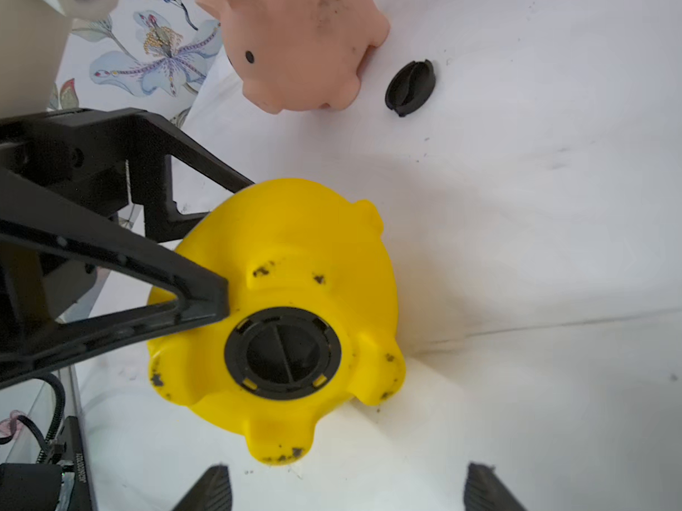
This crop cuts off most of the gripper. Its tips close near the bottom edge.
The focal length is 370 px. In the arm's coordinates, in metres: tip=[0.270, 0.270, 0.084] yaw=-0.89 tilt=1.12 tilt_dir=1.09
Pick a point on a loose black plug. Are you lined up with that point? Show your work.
Loose black plug: at (410, 87)
Where the gripper would land if lowered straight down: (468, 494)
Offset right in the picture ≈ 0.001 m
Offset up in the picture ≈ 0.216 m
Picture right, in the arm's axes = (cos(yaw), sin(yaw)) = (cos(-0.89), sin(-0.89)) = (0.629, -0.777)
Picture up, in the arm's axes = (-sin(yaw), cos(yaw)) = (0.777, 0.629)
Move = offset right × picture right + offset up × picture up = 0.001 × (0.629, -0.777) + 0.216 × (0.777, 0.629) = (0.168, 0.135) m
New position = tip + move = (0.270, 0.270) + (0.168, 0.135) = (0.438, 0.405) m
Distance to move = √(0.168² + 0.135²) = 0.216 m
Lined up (within 0.02 m)? 0.216 ≥ 0.02, so no
